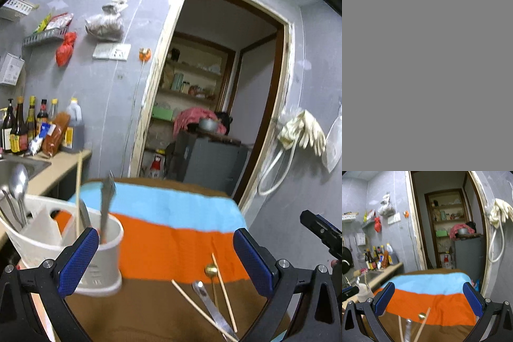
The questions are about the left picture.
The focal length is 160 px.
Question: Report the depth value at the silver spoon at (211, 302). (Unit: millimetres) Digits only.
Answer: 198

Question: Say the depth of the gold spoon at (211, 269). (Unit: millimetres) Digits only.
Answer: 265

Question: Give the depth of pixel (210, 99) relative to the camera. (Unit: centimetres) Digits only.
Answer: 191.2

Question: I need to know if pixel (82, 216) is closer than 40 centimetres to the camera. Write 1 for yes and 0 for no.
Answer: 1

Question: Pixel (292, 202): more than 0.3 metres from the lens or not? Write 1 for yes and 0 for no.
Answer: 1

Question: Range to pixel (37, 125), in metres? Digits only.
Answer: 0.579

